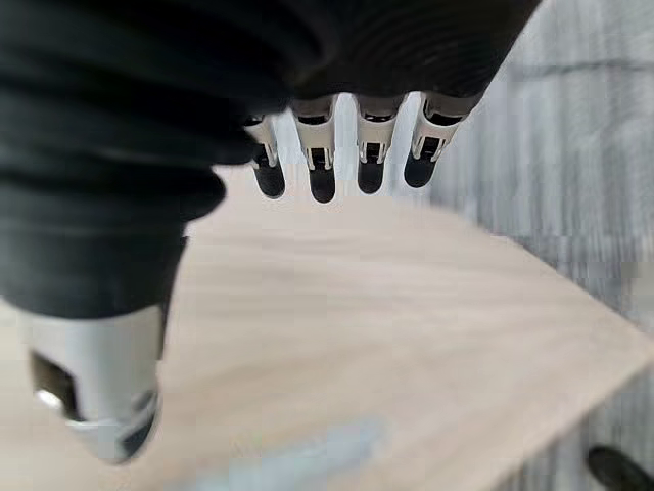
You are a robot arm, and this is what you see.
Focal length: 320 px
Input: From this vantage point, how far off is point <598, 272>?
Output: Roughly 57.0 centimeters
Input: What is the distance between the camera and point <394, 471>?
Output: Roughly 16.9 centimeters
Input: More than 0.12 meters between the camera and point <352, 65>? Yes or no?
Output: No
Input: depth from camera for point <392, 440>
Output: Roughly 18.0 centimeters
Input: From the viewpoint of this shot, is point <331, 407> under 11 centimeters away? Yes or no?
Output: No
